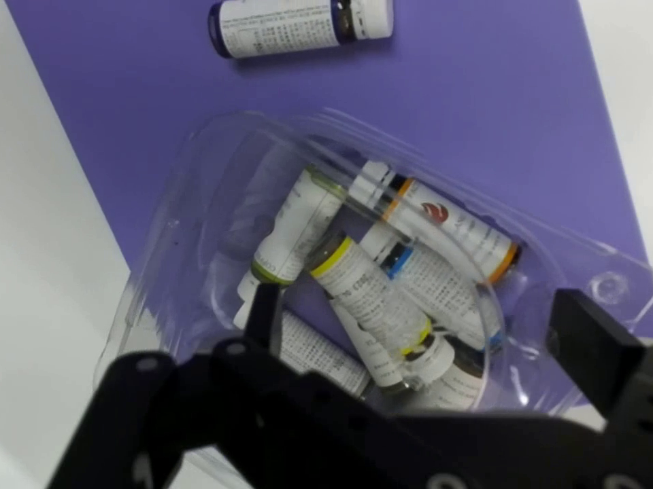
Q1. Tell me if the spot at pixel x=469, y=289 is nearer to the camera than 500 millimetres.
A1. yes

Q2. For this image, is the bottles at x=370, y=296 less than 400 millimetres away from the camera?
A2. yes

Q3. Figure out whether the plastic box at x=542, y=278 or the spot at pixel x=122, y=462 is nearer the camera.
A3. the spot at pixel x=122, y=462

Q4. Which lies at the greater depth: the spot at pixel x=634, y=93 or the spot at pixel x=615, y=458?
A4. the spot at pixel x=634, y=93

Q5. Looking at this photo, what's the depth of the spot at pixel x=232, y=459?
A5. around 112 millimetres

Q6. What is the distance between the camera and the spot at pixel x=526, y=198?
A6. around 227 millimetres

